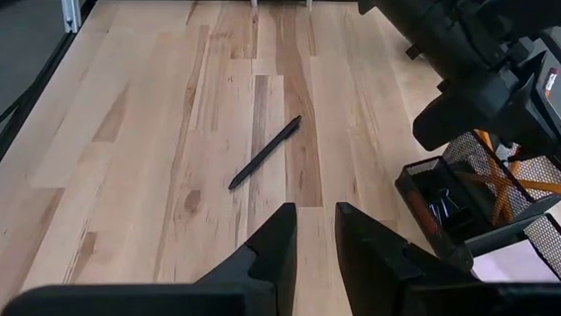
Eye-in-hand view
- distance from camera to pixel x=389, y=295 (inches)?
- 2.5 in
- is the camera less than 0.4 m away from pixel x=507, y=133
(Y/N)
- Y
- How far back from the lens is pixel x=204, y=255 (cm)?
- 33.9 cm
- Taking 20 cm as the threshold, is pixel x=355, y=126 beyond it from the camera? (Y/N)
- Y
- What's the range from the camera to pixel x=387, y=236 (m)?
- 0.078 m
